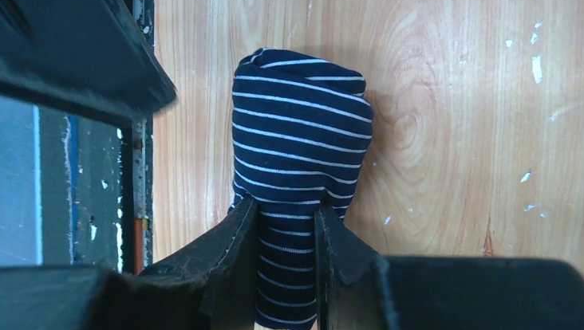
the point at (167, 166) distance from viewpoint - 224 mm.
camera depth of the striped navy underwear @ (303, 127) - 123 mm.
the point at (534, 328) distance from lens - 29 mm.
true distance the striped navy underwear @ (303, 127) to the point at (63, 89) - 72 mm.
the point at (63, 89) z-depth - 92 mm.
less depth (the point at (254, 273) vs the point at (194, 261)) - The point at (194, 261).
